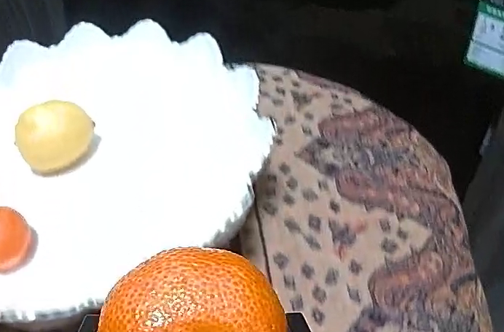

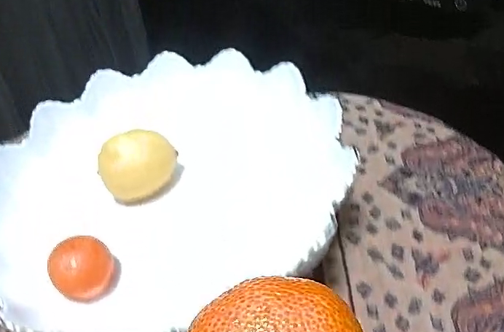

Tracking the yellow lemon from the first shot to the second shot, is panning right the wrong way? no
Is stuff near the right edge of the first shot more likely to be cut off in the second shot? yes
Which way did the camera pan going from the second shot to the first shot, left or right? right
